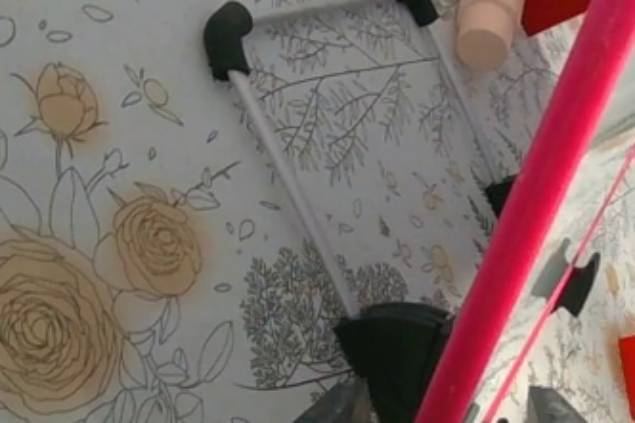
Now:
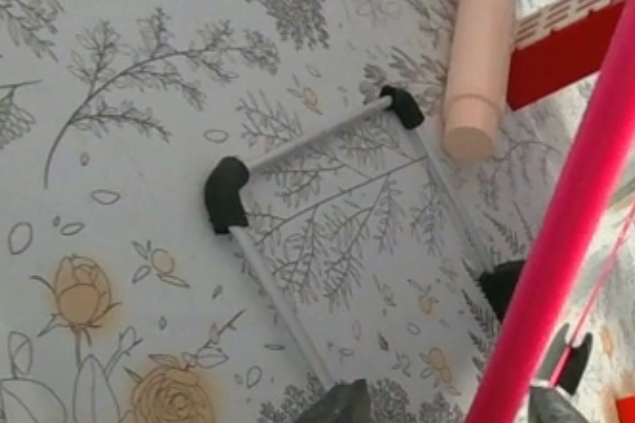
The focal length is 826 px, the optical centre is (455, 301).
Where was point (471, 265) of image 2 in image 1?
[479, 174]
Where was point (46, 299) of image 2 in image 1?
[26, 100]
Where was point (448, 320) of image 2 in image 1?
[452, 222]
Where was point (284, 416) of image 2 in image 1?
[276, 278]
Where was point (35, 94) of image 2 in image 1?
out of view
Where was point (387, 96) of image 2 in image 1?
out of view
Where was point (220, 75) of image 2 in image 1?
out of view
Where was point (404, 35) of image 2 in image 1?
out of view
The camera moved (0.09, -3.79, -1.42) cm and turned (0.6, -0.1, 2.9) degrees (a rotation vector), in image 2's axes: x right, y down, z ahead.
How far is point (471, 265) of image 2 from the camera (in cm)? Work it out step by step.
In image 1: (479, 174)
Lens distortion: small
With the camera's turn undone = (479, 174) rotated by (-0.6, 0.1, -2.9) degrees = (474, 182)
Shift in y = 182 - 265 = -83 px
Pixels from centre = 182 - 301 = -119 px
Depth = (focal length · move down - pixels from centre · move ahead) / shift = (826 · (-3.79) - (-119) · (-1.42)) / (-83) = (-3130.54 - 168.98) / (-83) = -3299.52 / (-83) = 39.8 cm
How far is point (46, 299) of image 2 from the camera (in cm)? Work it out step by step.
In image 1: (26, 100)
Lens distortion: small
With the camera's turn undone = (26, 100) rotated by (-0.6, 0.1, -2.9) degrees = (19, 131)
Shift in y = 131 - 299 = -168 px
Pixels from centre = 131 - 301 = -170 px
Depth = (focal length · move down - pixels from centre · move ahead) / shift = (826 · (-3.79) - (-170) · (-1.42)) / (-168) = (-3130.54 - 241.4) / (-168) = -3371.94 / (-168) = 20.1 cm
